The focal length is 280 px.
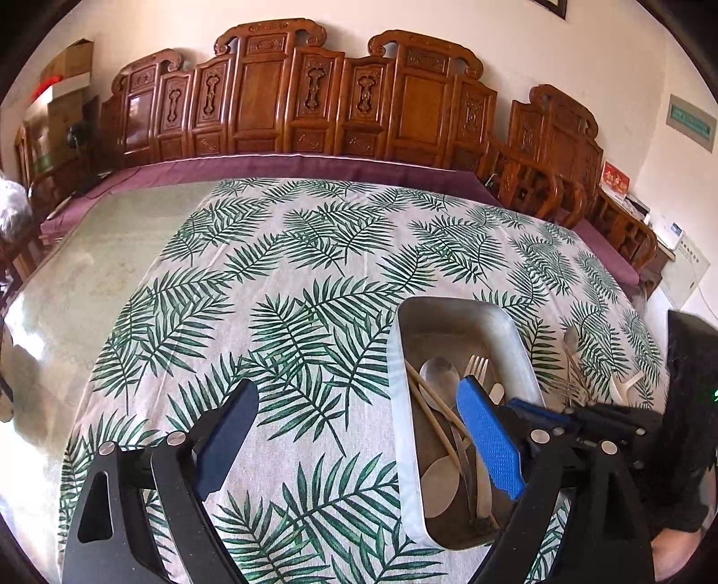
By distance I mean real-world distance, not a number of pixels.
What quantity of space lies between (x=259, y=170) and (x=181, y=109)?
659 mm

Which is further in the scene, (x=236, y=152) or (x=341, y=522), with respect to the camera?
(x=236, y=152)

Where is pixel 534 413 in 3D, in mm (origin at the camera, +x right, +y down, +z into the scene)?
(116, 71, 145)

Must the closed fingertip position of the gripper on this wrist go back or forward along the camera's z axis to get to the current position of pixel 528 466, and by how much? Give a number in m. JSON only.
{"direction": "back", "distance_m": 0.068}

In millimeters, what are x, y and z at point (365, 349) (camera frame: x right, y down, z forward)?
(7, 42, 266)

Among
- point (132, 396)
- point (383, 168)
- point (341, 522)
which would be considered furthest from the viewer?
point (383, 168)

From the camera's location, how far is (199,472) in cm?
6.2

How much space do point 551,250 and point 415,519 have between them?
58.3 cm

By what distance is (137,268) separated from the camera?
0.993 ft

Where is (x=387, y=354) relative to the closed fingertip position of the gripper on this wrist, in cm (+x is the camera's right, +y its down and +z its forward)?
(2.7, 1.0, 11.8)

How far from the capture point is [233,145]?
0.993 m

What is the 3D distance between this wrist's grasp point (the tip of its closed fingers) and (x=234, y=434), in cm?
6.4

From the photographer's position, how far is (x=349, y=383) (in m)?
0.238

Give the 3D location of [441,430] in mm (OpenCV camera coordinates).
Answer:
(68, 102, 203)

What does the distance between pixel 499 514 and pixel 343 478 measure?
136 mm

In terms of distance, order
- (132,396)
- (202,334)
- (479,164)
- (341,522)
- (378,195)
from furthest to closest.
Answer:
(479,164), (378,195), (202,334), (132,396), (341,522)

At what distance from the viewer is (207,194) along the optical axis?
46.6cm

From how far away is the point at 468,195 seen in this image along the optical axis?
2.954 feet

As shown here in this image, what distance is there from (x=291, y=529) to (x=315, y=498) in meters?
0.032

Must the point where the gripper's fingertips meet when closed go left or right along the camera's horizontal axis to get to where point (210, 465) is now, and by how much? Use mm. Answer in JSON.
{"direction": "left", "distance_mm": 47}

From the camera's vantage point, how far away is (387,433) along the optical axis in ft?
0.687

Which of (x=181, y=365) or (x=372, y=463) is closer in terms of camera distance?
(x=372, y=463)

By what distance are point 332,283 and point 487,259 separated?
0.850ft

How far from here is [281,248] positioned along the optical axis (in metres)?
0.361

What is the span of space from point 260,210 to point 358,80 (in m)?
0.915

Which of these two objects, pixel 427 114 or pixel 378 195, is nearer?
pixel 378 195

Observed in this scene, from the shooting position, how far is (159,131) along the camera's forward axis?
0.887 metres
